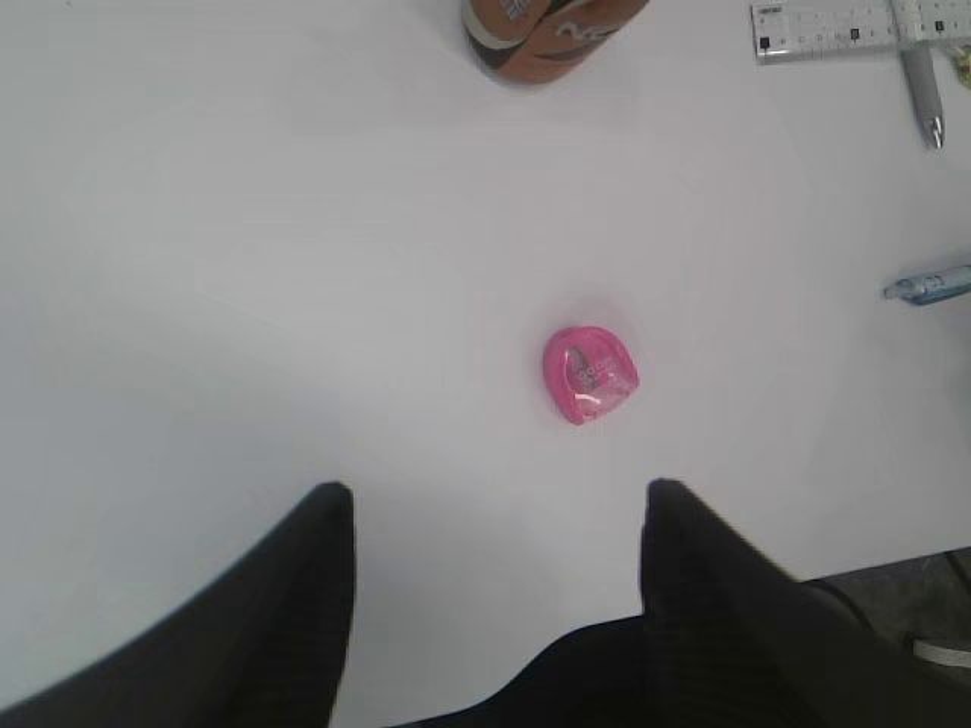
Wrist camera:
Question: If this photo were mirrored left to right, would the silver pen at 918,67 end up on the right half?
Answer: No

Question: To push the silver pen at 918,67 closer to the coffee bottle at 531,41, which way in the camera image should the gripper shove it, right or left?
Answer: Left

Question: Which way, left or right in the camera's view, would the ruler at 791,31 move if kicked on the side turned toward the coffee bottle at 531,41?
Answer: Right

